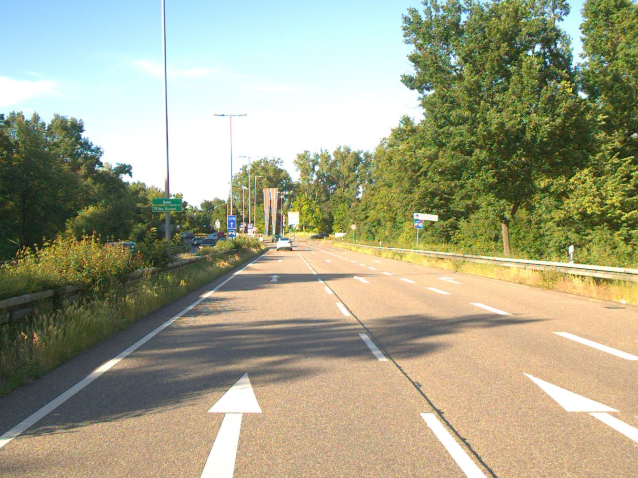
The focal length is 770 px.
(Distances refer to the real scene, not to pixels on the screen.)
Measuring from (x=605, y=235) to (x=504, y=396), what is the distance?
25.0m

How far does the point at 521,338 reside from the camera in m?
12.1

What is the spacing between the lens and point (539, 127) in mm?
30545

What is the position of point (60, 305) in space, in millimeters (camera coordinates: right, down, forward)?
(-4024, 987, 11908)

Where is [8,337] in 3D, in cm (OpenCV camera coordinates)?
(-361, 110, 889)

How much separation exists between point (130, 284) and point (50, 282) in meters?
4.71

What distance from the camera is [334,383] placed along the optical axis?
8.30m

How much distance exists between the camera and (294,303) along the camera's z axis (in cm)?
1812

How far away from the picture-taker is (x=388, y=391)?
7.80m

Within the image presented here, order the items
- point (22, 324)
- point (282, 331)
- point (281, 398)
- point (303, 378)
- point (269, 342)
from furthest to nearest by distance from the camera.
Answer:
point (282, 331), point (269, 342), point (22, 324), point (303, 378), point (281, 398)

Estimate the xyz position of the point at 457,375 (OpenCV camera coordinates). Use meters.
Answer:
(1.57, 1.48, 8.77)

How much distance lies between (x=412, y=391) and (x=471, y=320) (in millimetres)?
7109

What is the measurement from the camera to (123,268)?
16.4m

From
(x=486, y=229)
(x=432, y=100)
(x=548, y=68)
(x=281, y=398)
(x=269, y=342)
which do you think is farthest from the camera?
(x=486, y=229)

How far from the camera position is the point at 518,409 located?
23.0 ft

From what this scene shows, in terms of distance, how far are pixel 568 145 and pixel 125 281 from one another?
21912 mm

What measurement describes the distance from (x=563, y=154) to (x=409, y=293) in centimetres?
1421

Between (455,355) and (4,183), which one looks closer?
(455,355)

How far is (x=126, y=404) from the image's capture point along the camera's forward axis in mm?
7003

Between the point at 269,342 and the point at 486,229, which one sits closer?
the point at 269,342

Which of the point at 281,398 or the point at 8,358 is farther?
the point at 8,358

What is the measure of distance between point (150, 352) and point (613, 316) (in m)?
9.82

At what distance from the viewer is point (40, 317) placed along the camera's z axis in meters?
10.7
